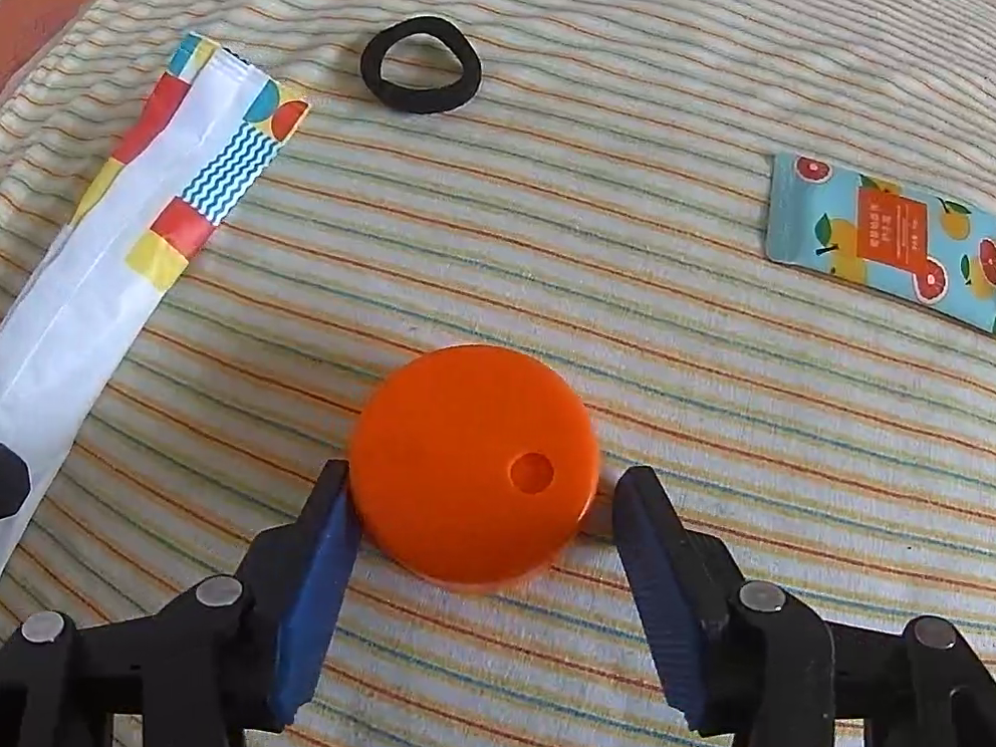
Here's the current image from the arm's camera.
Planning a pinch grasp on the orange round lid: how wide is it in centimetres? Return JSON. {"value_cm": 4.4}
